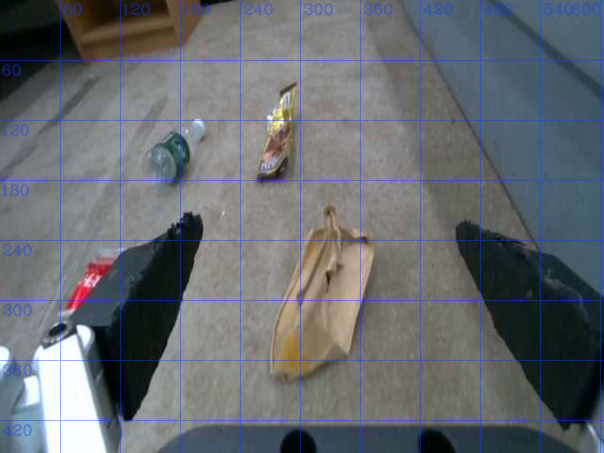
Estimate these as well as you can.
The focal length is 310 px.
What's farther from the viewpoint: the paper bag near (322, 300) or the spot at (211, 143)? spot at (211, 143)
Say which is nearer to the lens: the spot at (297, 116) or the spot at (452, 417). spot at (452, 417)
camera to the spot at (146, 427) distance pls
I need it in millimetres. 364
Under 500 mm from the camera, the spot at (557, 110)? Yes.
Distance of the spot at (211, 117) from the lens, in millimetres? 790
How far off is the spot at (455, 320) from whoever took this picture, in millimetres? 387
